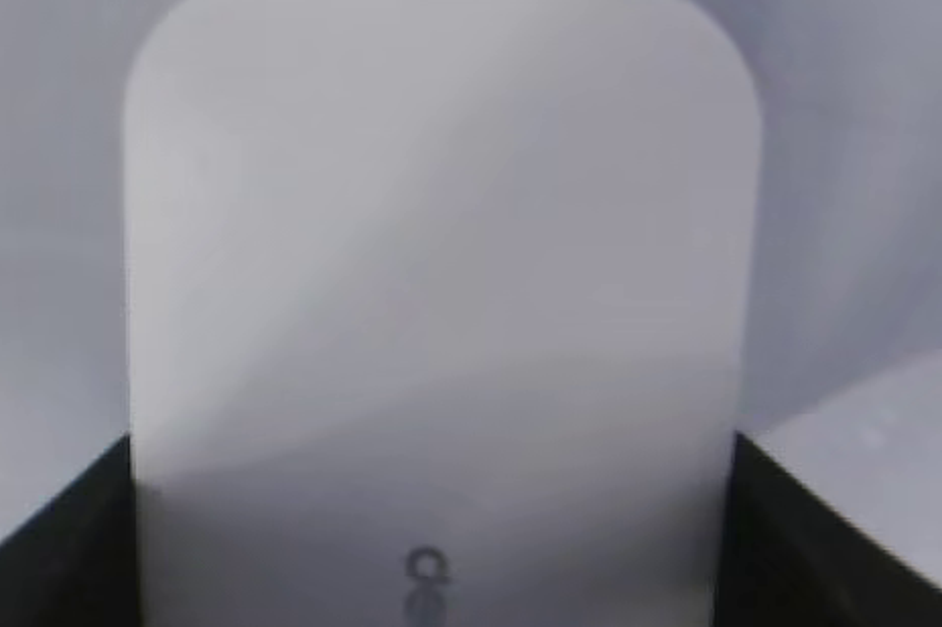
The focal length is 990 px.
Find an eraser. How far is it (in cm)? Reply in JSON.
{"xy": [441, 335], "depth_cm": 9.7}
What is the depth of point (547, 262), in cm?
9.5
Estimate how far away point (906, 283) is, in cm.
13.6
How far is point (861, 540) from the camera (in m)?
0.09
